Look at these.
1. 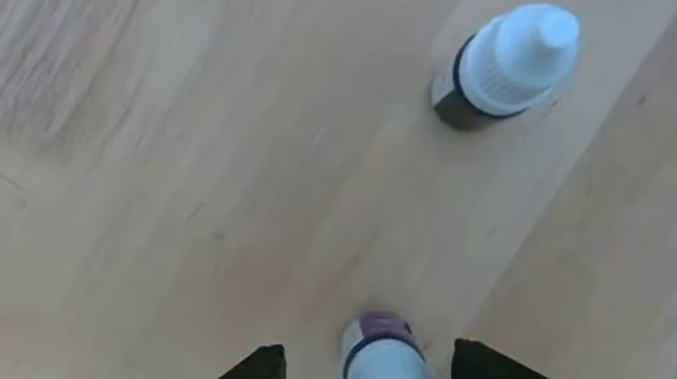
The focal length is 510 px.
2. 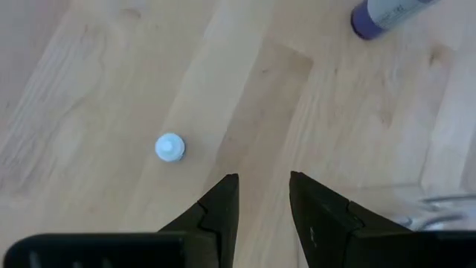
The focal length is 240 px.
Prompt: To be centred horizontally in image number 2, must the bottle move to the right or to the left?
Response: Left.

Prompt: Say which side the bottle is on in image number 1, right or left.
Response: Right.

